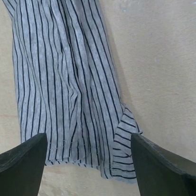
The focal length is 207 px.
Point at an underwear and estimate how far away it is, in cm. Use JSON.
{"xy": [66, 73], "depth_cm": 17.8}
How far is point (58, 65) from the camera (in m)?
0.181
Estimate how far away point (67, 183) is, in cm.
21.8
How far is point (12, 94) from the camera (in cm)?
21.9
